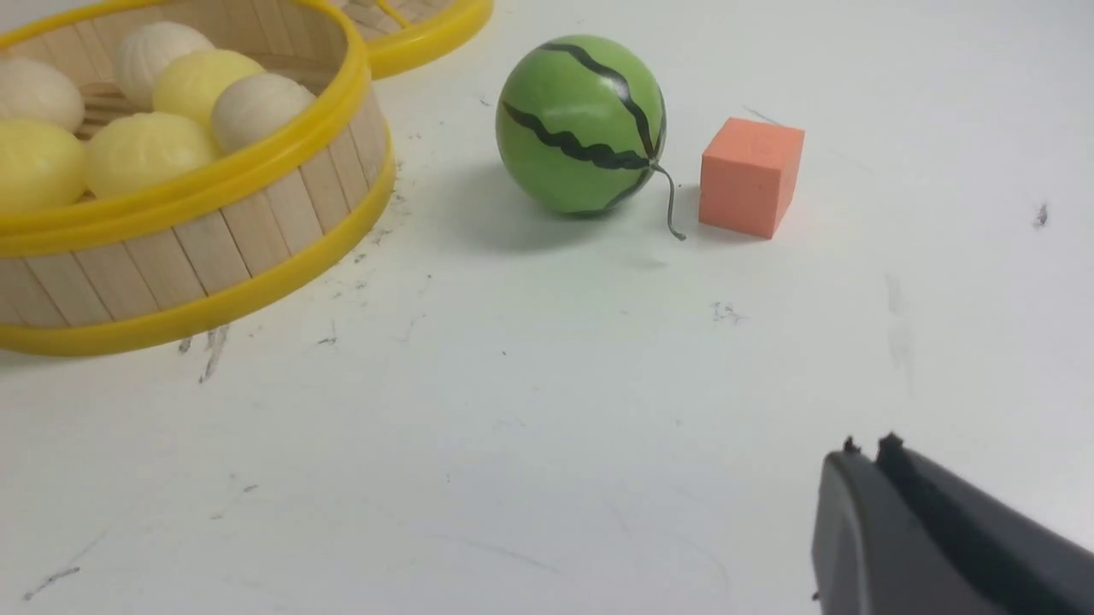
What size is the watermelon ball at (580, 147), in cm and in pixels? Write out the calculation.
Actual size ≈ 7.5 cm
Endpoints: (579, 35), (582, 213)
Size in pixels = √((582 - 579)² + (213 - 35)²) = 178 px
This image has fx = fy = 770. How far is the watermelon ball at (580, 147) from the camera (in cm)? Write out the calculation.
Distance from the camera = focal length · actual size / size in pixels = 770 · 7.5 / 178 = 32.4 cm
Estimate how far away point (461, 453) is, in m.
0.28
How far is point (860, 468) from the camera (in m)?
0.10
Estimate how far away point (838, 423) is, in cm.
27.4
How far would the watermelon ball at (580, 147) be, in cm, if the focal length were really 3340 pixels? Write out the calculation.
Distance from the camera = focal length · actual size / size in pixels = 3340 · 7.5 / 178 = 140.7 cm
